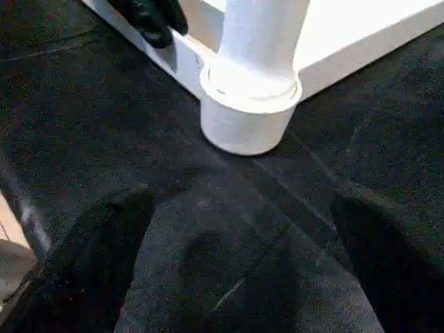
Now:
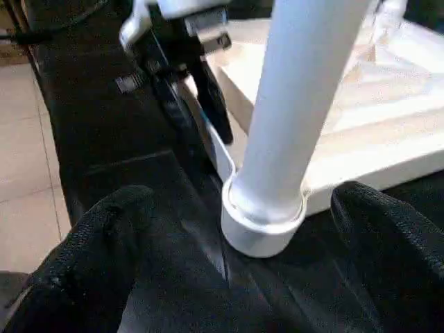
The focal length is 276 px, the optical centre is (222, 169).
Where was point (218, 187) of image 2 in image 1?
[168, 92]
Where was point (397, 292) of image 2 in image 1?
on the gripper
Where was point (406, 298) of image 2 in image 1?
on the gripper
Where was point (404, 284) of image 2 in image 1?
on the gripper
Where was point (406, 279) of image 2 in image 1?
on the gripper
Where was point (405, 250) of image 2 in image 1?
on the gripper
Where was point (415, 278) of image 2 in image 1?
on the gripper
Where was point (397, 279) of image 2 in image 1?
on the gripper
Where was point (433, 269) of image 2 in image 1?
on the gripper
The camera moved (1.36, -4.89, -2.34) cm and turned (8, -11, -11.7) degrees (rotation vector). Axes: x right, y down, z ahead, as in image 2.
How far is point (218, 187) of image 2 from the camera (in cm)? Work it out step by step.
Match in image 1: (168, 92)
Lens distortion: small
Without the rotation = (168, 92) rotated by (-8, 11, 11.7) degrees = (234, 129)
Parallax in y = 129 - 187 = -58 px
Pixels from centre = 129 - 169 = -40 px
Depth = (focal length * move down - pixels from centre * move ahead) / parallax = (276 * (-4.89) - (-40) * (-2.34)) / (-58) = (-1349.64 - 93.6) / (-58) = -1443.24 / (-58) = 24.9 cm
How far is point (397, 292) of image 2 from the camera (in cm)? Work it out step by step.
Match in image 1: it moves with the camera, so can't triangulate
Estimated depth ~ 6.9 cm
